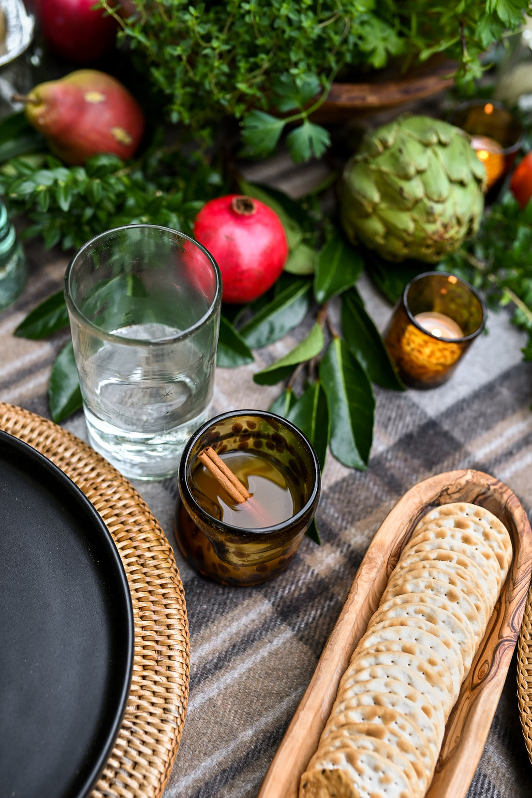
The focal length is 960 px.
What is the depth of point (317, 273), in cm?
70.0
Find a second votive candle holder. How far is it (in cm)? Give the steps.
Pixel: (434, 328)
Edges: (406, 385), (457, 277)
Size in the image = √((457 - 406)² + (385 - 277)²) = 119 px
Physical size ≈ 8.4 cm
Distance from the camera = focal length · physical size / size in the image = 960 · 8.4 / 119 = 67.8 cm
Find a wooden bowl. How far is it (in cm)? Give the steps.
Pixel: (387, 90)
Edges: (313, 114), (455, 69)
Size in the image = √((455 - 313)² + (114 - 69)²) = 149 px
Physical size ≈ 11.1 cm
Distance from the camera = focal length · physical size / size in the image = 960 · 11.1 / 149 = 71.5 cm
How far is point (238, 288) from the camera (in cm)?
66.4
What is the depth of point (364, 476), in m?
0.65
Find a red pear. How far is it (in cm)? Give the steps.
Pixel: (85, 116)
Edges: (26, 101), (143, 130)
Size in the image = √((143 - 26)² + (130 - 101)²) = 121 px
Physical size ≈ 9.0 cm
Distance from the camera = focal length · physical size / size in the image = 960 · 9.0 / 121 = 71.4 cm
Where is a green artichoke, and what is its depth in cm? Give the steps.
Pixel: (414, 190)
Edges: (353, 241), (468, 139)
Size in the image = √((468 - 353)² + (241 - 139)²) = 154 px
Physical size ≈ 10.9 cm
Distance from the camera = focal length · physical size / size in the image = 960 · 10.9 / 154 = 67.9 cm
